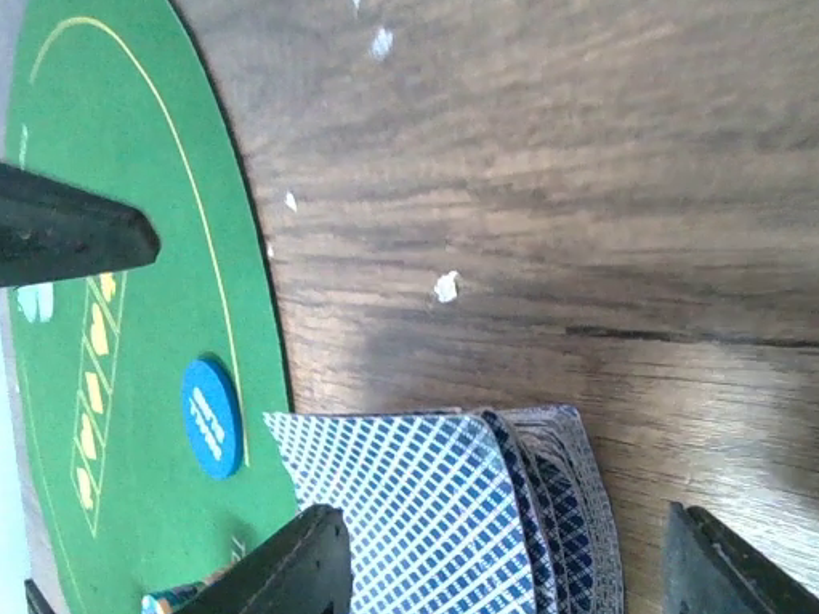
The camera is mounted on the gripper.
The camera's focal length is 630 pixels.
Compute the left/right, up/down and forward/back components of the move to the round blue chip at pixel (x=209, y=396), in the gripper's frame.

left: 11.9 cm / down: 6.3 cm / forward: 13.9 cm

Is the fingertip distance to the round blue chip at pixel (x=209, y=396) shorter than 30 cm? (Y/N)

Y

